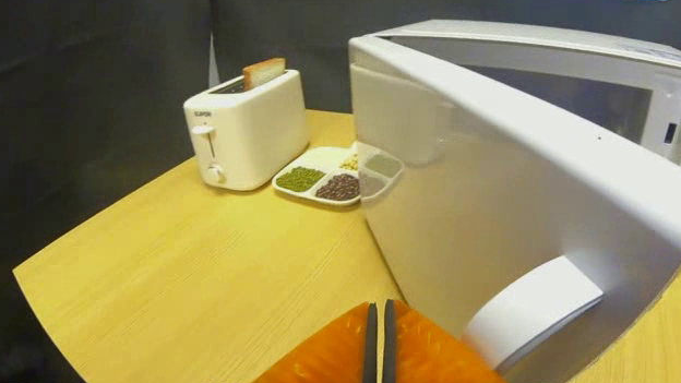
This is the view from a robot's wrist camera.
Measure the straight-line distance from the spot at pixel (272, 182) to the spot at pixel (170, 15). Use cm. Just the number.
67.7

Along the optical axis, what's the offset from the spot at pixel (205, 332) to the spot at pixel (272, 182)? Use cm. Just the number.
23.3

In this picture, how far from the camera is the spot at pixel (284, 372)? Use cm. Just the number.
9.5

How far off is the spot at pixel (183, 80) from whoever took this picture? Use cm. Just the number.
89.6

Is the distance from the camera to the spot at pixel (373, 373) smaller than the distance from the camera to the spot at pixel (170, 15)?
yes

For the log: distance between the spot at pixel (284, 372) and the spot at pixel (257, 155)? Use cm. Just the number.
46.1

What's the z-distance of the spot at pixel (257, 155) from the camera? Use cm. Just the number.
52.6

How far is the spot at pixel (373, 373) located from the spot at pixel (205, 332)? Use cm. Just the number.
27.3

